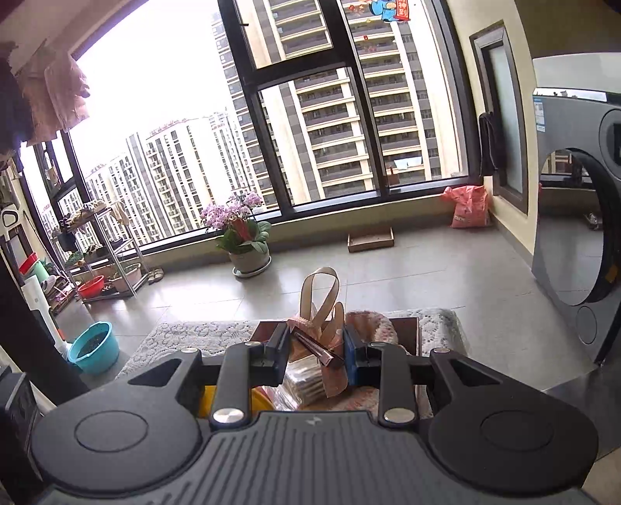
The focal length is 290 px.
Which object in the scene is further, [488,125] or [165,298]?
[165,298]

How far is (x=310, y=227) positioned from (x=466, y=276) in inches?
42.62

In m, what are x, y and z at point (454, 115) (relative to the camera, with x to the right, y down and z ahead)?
(0.921, -0.959, 1.561)

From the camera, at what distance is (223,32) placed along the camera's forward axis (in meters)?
1.408

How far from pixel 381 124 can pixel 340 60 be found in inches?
19.41

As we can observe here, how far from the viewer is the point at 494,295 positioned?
3.594 feet

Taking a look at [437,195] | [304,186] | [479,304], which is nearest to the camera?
[479,304]

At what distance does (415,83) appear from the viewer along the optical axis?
59.44 inches

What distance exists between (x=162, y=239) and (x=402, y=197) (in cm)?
204.1

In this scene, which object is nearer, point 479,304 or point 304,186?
point 479,304

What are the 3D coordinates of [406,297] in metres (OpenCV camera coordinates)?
(0.424, 0.161, 1.278)

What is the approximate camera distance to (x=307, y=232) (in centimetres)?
199.0

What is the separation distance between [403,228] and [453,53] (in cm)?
124.1

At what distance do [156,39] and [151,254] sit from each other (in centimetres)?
181.9

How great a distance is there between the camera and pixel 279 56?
4.907ft

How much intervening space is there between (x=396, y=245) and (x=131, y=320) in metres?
1.889

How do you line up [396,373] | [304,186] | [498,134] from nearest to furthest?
1. [396,373]
2. [498,134]
3. [304,186]

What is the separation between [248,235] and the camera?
5.833 feet

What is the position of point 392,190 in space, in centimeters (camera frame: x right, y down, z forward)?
(53.0, -47.8, 185.1)

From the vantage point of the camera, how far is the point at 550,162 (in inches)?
27.71

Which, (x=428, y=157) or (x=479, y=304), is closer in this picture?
(x=479, y=304)

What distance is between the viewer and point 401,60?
1439 millimetres

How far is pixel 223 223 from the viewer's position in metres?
1.720
